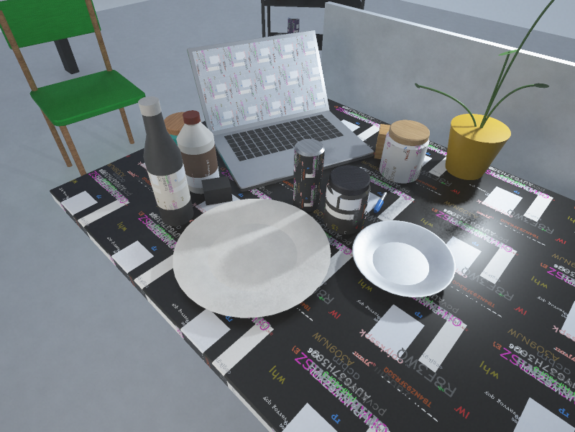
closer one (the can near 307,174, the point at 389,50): can near 307,174
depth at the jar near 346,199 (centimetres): 62.8
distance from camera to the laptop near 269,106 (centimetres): 94.8
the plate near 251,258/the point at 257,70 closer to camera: plate near 251,258
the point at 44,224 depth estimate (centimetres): 186.5
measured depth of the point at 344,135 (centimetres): 91.8
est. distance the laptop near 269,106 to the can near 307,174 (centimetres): 35.2
